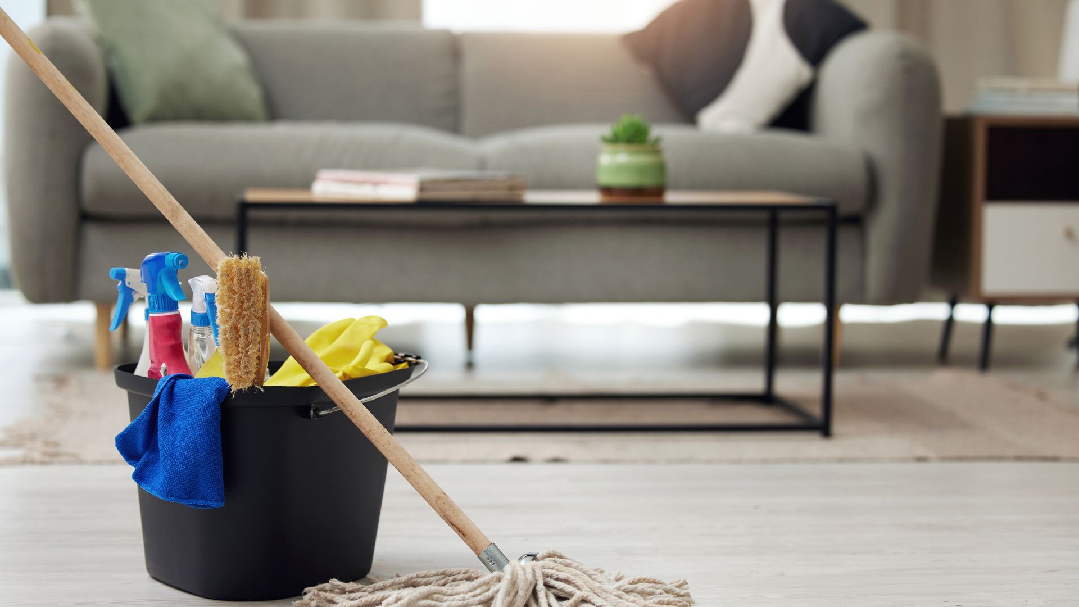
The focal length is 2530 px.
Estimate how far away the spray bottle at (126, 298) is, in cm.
379.4
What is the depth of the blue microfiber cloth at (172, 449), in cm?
367.1
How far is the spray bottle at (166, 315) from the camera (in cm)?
377.1
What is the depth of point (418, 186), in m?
4.462
